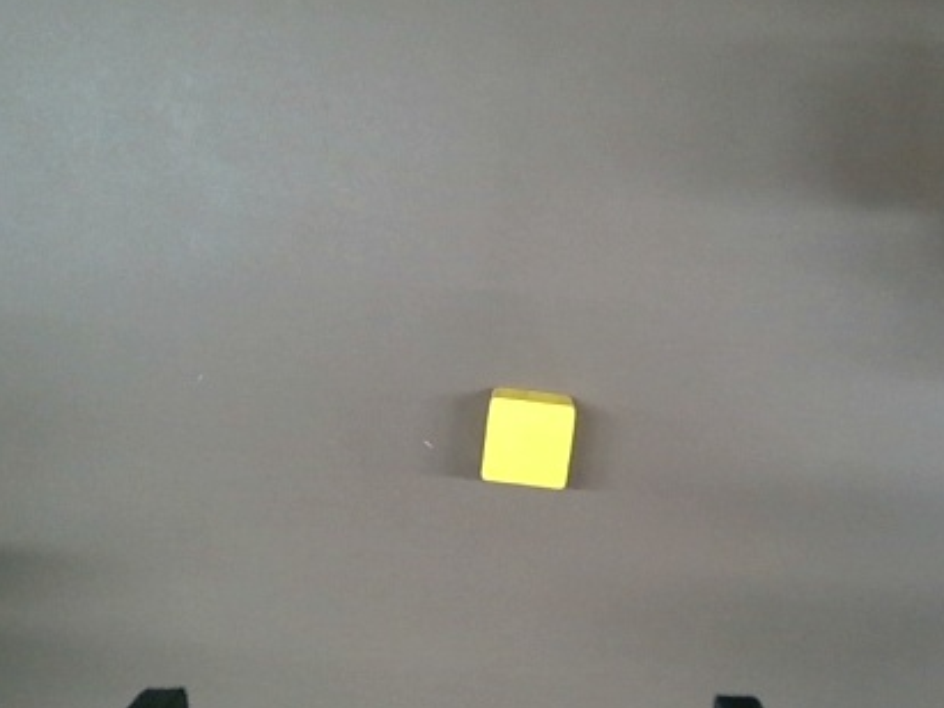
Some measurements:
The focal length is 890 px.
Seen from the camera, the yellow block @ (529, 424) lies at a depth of 51 cm.
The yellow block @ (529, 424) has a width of 5 cm.
